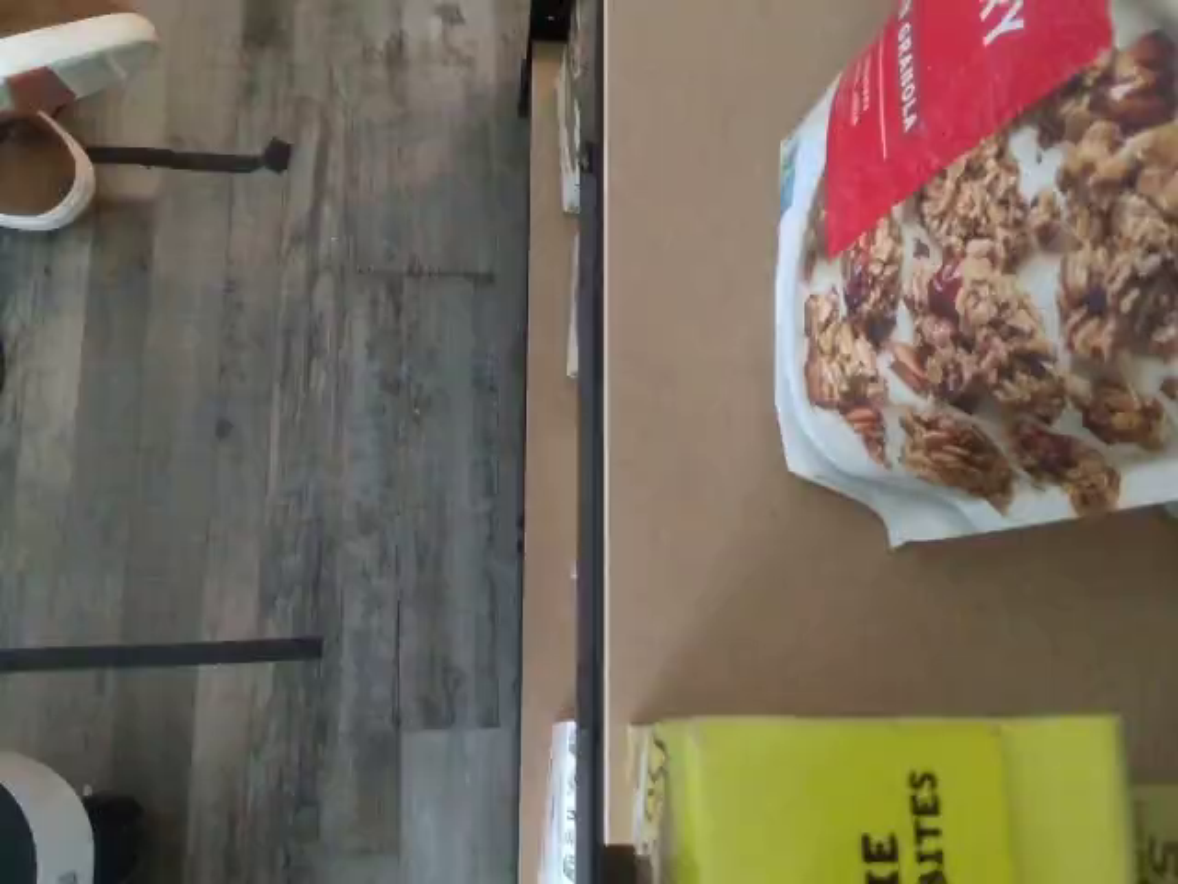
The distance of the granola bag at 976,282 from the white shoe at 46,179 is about 40 in.
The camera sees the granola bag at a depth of 8 in.
